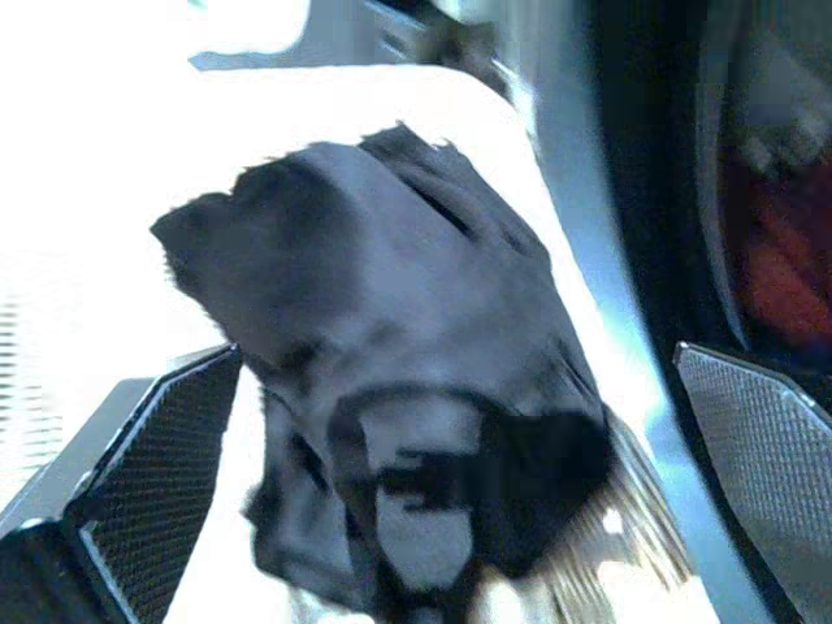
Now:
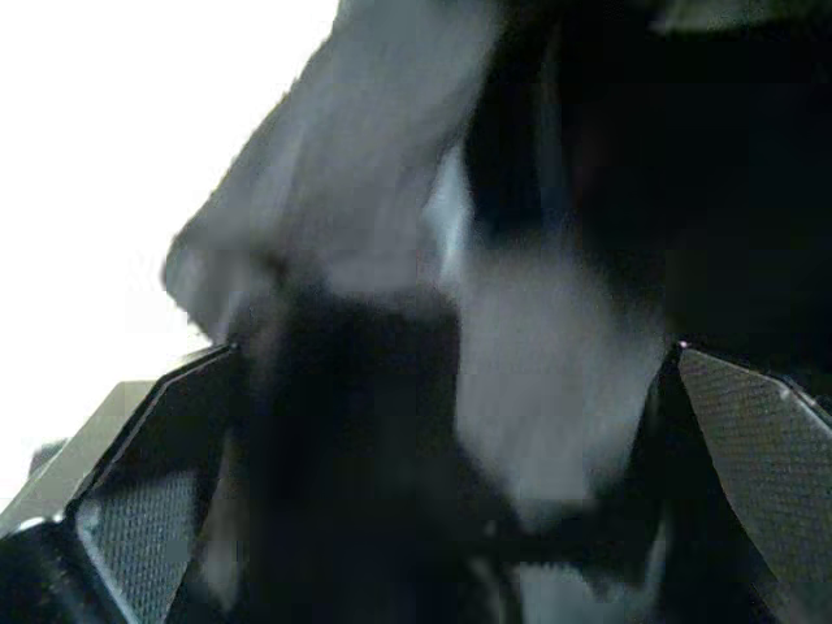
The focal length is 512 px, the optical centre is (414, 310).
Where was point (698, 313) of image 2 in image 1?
out of view
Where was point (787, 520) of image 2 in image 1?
on the gripper
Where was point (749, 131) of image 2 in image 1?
out of view
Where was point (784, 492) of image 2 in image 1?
on the gripper
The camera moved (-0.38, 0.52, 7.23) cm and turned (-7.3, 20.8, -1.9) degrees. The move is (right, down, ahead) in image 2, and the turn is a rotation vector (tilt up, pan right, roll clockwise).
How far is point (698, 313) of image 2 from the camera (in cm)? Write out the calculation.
Same point in image 1: out of view, so can't triangulate
Depth: about 15.3 cm
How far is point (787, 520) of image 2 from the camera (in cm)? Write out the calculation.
Same point in image 1: it moves with the camera, so can't triangulate
Depth: about 10.3 cm
